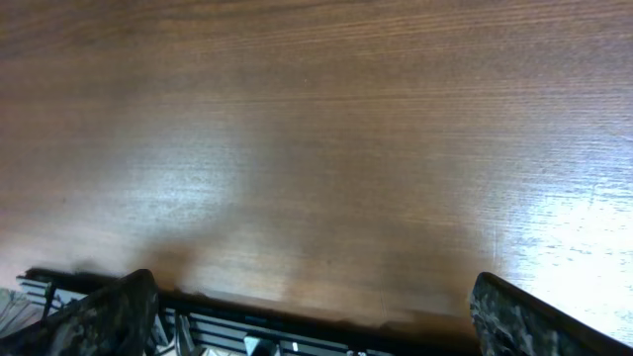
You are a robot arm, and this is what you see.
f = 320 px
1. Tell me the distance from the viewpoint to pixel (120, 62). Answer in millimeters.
309 millimeters, roughly.
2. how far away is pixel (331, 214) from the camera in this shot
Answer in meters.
It's about 0.301 meters away.
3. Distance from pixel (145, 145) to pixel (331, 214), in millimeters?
About 211 millimeters.
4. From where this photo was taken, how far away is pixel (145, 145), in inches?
13.4 inches.
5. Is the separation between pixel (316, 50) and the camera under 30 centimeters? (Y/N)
Y
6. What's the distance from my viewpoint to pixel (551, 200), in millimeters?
That's 236 millimeters.
